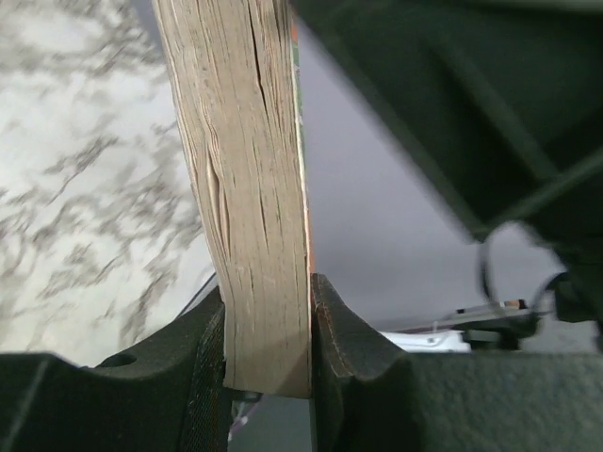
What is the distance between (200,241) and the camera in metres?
0.542

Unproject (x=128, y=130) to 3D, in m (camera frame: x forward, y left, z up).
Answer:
(0.491, 0.210, 0.116)

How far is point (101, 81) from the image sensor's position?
474 millimetres

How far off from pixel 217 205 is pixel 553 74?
0.306ft

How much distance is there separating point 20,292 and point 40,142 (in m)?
0.149

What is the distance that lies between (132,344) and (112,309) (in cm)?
4.3

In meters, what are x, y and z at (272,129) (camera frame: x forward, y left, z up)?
(0.109, 0.008, 0.026)

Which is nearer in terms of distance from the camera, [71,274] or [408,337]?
[71,274]

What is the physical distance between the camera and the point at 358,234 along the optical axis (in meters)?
0.671

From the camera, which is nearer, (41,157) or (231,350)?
(231,350)

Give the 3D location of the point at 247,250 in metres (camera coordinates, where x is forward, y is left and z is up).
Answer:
(0.114, 0.015, -0.007)

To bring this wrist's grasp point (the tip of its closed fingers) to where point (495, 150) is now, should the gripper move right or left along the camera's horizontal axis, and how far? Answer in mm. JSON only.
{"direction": "right", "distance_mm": 63}

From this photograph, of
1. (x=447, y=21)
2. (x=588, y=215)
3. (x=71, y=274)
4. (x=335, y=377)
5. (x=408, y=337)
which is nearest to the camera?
(x=335, y=377)

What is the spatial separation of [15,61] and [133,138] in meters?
0.137

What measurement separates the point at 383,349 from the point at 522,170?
65 millimetres

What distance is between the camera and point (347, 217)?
0.660 m

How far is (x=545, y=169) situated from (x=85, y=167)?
43.9cm

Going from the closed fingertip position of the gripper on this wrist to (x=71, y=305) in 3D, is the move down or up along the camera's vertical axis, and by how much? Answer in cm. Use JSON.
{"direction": "down", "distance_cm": 5.5}

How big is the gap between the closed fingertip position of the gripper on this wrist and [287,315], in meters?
0.034

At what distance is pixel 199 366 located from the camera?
7.8cm

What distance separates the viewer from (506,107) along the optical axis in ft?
0.351

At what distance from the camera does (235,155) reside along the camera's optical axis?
11.0cm

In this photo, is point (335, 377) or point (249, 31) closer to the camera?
point (335, 377)

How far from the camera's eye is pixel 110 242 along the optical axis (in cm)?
43.1

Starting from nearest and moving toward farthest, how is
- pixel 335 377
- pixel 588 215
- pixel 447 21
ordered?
pixel 335 377 → pixel 447 21 → pixel 588 215

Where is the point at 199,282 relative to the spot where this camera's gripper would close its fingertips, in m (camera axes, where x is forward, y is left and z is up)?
(0.374, 0.122, -0.052)

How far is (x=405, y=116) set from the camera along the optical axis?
0.111 metres
